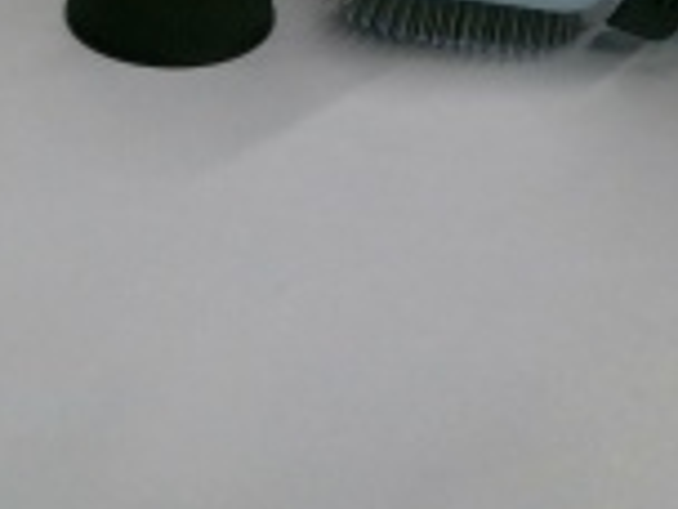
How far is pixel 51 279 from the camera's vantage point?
259mm

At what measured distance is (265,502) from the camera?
217 millimetres

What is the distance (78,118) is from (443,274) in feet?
0.435

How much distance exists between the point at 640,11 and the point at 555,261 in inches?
5.62

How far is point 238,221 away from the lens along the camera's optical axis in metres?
0.288

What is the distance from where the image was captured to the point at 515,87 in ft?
1.203

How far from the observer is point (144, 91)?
33.4 cm

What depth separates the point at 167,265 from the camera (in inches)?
10.60

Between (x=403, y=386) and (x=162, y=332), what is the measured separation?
6.3 cm

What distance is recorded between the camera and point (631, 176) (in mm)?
332

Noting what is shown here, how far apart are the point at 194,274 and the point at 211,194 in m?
0.037

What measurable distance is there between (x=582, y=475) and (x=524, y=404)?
0.073 ft

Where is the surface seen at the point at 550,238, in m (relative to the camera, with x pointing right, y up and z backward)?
(0.063, 0.005, -0.301)

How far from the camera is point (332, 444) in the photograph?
0.759 feet

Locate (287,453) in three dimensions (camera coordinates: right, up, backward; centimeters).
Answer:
(-1.2, -4.5, -22.8)

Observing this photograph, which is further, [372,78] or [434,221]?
[372,78]

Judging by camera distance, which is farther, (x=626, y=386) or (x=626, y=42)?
(x=626, y=42)

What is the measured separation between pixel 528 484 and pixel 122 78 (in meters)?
0.199

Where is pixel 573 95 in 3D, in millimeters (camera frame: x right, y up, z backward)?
(86, 60, -366)

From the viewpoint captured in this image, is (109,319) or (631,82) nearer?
(109,319)

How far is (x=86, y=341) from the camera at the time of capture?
9.60 inches

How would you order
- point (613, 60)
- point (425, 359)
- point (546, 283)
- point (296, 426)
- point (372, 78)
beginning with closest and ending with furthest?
point (296, 426), point (425, 359), point (546, 283), point (372, 78), point (613, 60)

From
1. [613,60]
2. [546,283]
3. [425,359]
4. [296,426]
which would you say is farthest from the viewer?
[613,60]
